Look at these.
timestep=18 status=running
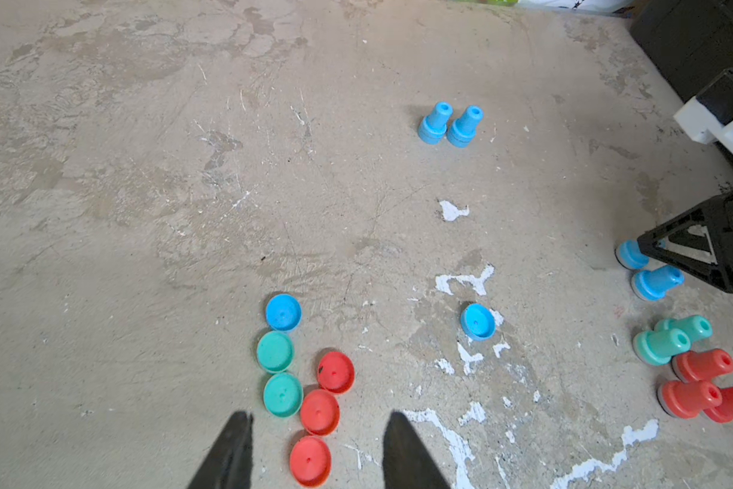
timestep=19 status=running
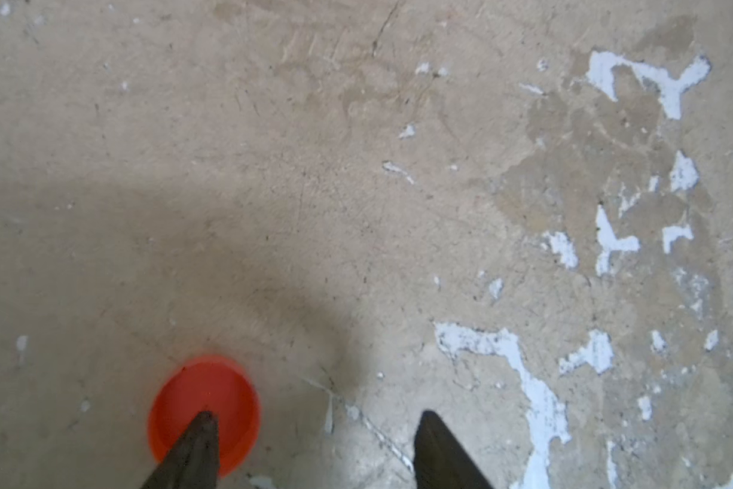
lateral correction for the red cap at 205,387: left 2.9 cm
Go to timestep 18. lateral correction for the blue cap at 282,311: left
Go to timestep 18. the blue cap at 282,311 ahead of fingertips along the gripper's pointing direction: 17.1 cm
